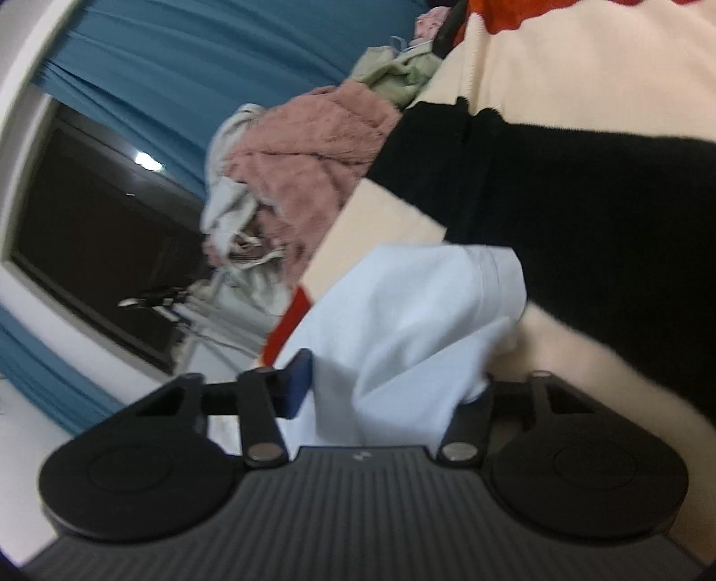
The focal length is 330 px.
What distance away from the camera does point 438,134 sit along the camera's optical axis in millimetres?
229

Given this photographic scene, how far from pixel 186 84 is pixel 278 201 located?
0.93 meters

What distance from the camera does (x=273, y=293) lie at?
99.9 cm

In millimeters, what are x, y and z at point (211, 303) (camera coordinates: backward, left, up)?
(-1297, 640, -105)

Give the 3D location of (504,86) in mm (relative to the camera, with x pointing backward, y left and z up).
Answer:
(-186, -96, 132)

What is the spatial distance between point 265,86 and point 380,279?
144.2cm

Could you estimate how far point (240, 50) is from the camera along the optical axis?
1159 mm

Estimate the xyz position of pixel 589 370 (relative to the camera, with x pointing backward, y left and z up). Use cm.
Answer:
(-8.1, -6.8, -2.8)

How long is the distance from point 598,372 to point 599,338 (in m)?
0.01

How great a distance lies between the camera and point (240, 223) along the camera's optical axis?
2.940 feet

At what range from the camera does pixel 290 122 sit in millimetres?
831

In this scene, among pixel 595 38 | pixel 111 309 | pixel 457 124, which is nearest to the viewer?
pixel 595 38

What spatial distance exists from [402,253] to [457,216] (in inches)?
2.46

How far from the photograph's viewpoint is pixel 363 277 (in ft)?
0.45

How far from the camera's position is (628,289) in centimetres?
8.0

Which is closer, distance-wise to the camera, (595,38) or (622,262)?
(622,262)

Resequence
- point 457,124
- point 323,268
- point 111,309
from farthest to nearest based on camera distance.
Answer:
point 111,309, point 323,268, point 457,124

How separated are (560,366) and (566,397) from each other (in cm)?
2.0

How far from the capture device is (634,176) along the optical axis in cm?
8.9

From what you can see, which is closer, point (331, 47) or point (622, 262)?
point (622, 262)

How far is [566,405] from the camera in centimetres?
7.2

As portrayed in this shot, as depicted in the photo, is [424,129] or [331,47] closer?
[424,129]

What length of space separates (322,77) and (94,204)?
52.54 inches
